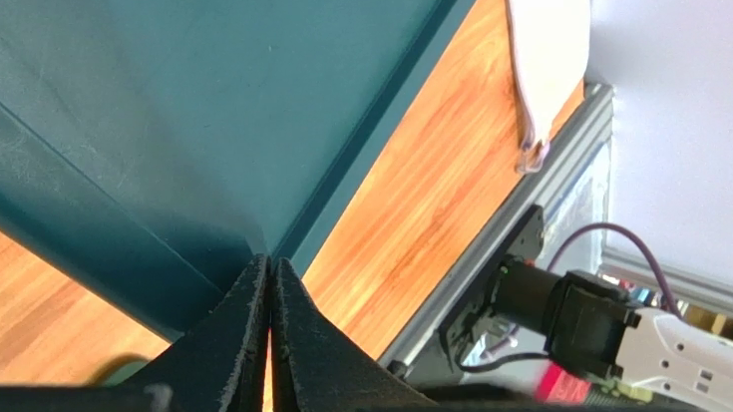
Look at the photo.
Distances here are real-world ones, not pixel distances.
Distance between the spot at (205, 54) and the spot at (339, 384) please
About 75 millimeters.
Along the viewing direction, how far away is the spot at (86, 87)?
About 109 millimeters.
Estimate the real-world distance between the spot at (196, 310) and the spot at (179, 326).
About 5 millimeters.
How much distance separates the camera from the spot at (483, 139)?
About 601 millimeters.
